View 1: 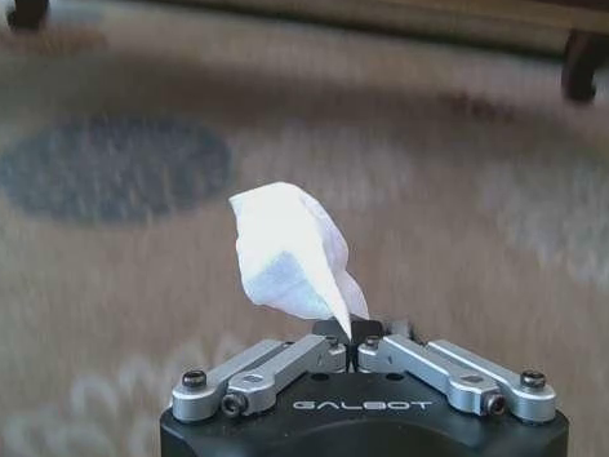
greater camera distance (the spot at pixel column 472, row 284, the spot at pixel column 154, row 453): spot at pixel column 472, row 284
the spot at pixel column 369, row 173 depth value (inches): 34
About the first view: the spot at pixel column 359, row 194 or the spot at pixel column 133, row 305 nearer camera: spot at pixel column 133, row 305
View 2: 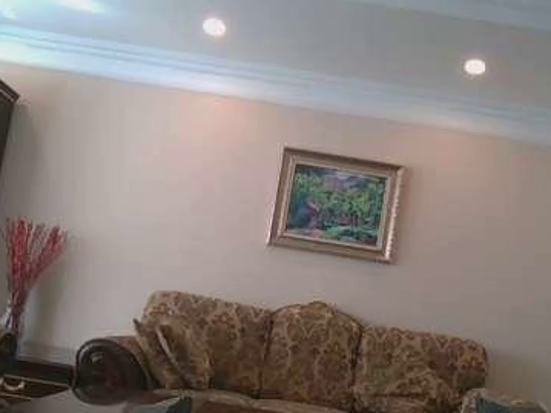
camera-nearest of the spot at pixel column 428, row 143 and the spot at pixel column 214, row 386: spot at pixel column 214, row 386
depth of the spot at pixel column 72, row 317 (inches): 148
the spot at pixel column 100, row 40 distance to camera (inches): 160
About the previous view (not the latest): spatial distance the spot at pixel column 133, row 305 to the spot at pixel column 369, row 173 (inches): 19
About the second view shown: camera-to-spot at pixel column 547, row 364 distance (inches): 140
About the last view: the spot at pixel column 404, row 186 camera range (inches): 152
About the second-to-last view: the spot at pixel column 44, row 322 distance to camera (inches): 20
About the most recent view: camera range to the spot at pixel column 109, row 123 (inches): 158
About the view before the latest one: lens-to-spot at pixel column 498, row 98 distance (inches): 52
